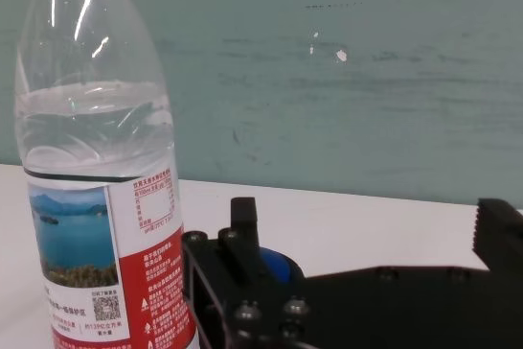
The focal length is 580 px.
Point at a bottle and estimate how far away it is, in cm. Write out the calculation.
Position in the image: (97, 157)
Opposite edges: (16, 137), (172, 120)
Apparent size = sqrt((172 - 16)**2 + (137 - 120)**2) = 157 px
Real size ~ 6.2 cm
Depth = focal length * real size / apparent size = 580 * 6.2 / 157 = 22.9 cm
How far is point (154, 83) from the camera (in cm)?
23.8
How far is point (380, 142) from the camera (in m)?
0.491
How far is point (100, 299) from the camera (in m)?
0.230
